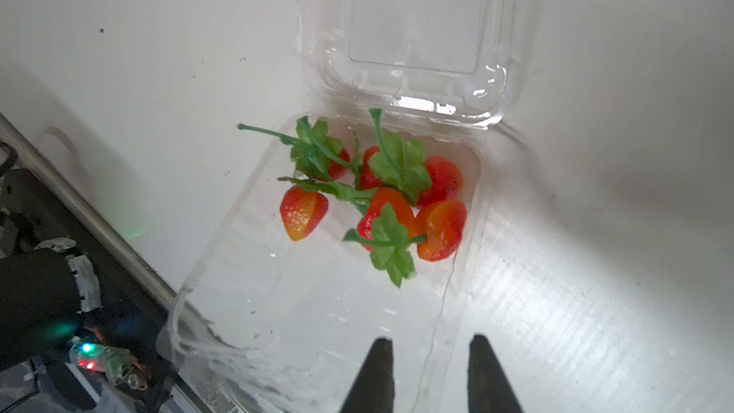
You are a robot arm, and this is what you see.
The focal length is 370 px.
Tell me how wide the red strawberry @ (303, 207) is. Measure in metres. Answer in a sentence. It measures about 0.018 meters.
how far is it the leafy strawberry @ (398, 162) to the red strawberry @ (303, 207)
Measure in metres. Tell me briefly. Straight line: 0.046 meters.
